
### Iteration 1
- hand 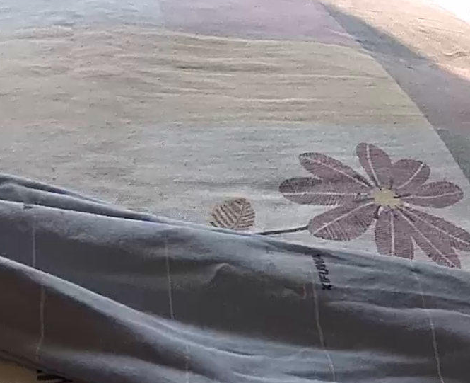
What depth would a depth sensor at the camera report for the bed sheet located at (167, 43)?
about 37.2 cm
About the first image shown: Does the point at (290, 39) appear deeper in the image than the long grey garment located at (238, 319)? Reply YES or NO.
YES

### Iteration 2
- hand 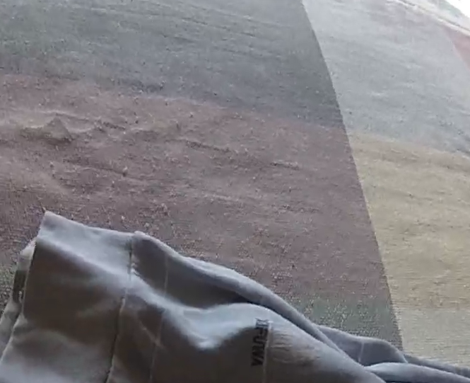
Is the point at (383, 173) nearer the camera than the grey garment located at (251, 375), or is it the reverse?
the grey garment located at (251, 375)
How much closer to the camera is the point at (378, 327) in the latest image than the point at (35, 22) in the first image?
14.8 cm
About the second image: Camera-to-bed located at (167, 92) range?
about 29.2 cm
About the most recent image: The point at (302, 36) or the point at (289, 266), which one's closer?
the point at (289, 266)
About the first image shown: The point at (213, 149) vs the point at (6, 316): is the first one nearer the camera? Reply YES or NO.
NO
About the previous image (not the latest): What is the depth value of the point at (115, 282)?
about 18.8 cm
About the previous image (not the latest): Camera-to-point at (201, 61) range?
about 35.9 cm
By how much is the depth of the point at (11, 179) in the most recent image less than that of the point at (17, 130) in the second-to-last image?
3.9 cm
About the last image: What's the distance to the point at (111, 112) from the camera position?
about 26.8 cm
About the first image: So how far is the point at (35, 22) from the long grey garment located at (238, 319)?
about 29.6 cm
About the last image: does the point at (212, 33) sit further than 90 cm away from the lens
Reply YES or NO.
NO
